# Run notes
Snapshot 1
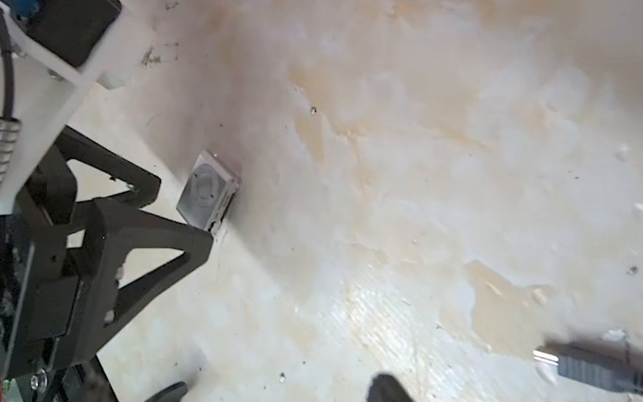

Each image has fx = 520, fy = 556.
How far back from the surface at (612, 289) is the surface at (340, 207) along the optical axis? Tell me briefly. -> 5.8 cm more distance.
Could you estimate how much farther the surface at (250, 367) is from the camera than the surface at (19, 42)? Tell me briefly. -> Roughly 12.1 cm farther from the camera.
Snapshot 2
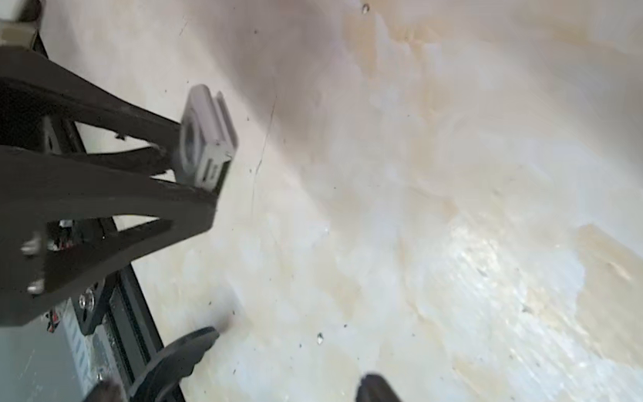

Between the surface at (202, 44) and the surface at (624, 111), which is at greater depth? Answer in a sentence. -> The surface at (202, 44), it's more distant.
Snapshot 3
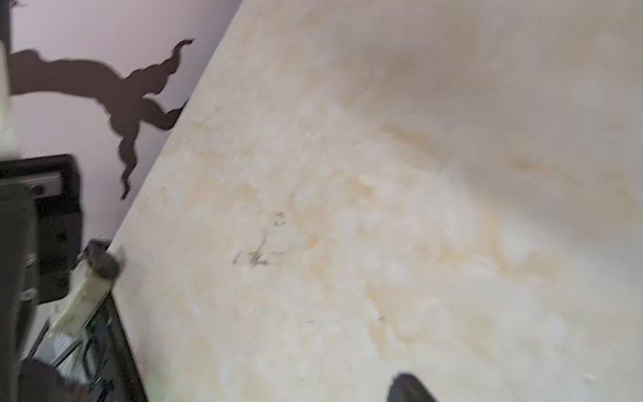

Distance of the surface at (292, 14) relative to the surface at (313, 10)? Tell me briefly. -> Close to 3.8 cm.
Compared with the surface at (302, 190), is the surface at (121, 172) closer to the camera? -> no
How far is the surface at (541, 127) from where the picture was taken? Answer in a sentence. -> Its depth is about 35.0 cm.
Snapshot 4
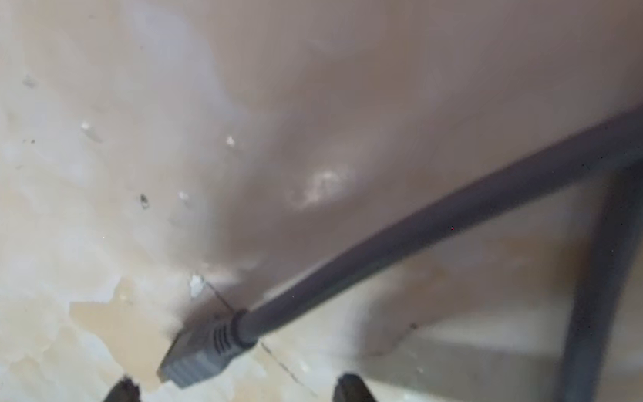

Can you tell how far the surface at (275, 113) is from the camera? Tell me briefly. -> Maybe 8.6 cm.
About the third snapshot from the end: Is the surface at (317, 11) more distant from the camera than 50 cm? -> no
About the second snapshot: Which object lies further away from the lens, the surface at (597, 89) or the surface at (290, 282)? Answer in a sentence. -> The more distant is the surface at (290, 282).
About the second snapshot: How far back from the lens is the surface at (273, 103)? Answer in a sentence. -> The camera is 23.4 cm from the surface at (273, 103).
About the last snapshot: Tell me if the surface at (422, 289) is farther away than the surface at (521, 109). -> yes
